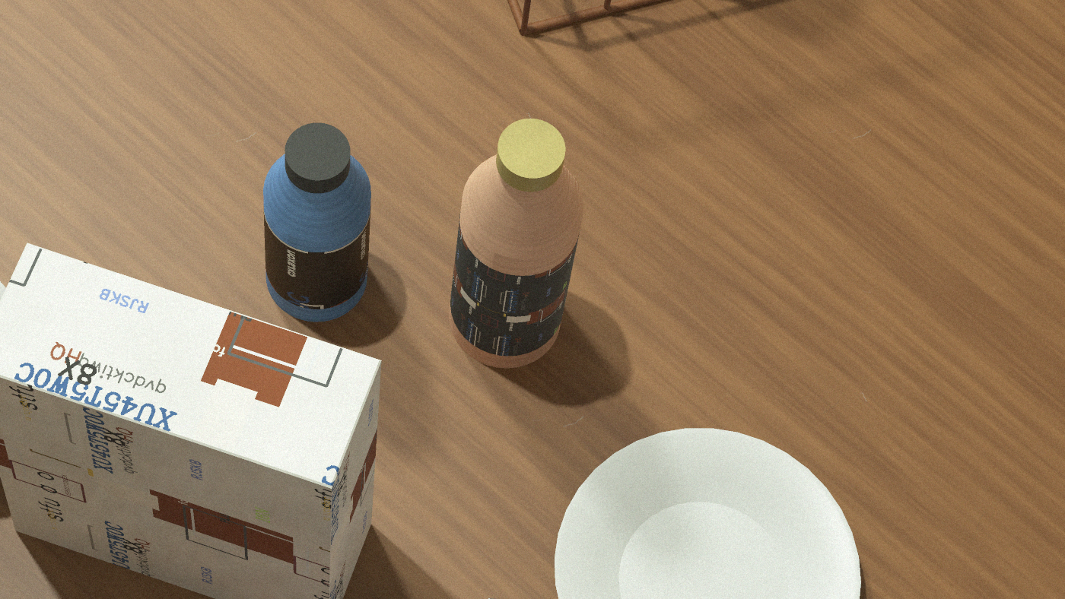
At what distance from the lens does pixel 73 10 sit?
1414 mm

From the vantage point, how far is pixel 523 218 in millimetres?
1218

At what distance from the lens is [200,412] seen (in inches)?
43.81

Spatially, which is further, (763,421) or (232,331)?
(763,421)

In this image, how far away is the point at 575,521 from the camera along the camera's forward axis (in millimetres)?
1294

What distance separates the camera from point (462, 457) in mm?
1324

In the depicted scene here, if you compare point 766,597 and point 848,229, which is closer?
point 766,597

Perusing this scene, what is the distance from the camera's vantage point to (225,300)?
4.429 ft

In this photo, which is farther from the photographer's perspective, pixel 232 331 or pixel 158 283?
pixel 158 283

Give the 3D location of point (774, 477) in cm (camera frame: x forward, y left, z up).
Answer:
(131.5, -11.7, -8.6)

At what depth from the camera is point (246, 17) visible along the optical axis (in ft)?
4.657

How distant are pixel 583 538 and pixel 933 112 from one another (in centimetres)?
31.2

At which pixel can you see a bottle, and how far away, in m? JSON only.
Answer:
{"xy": [516, 248], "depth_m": 1.229}

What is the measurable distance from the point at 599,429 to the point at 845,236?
0.170 m

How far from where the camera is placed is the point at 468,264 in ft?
4.152

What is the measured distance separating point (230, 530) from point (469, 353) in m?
0.199

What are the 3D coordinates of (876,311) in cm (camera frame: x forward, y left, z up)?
(137.5, -17.4, -0.6)

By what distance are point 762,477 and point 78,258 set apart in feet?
1.170
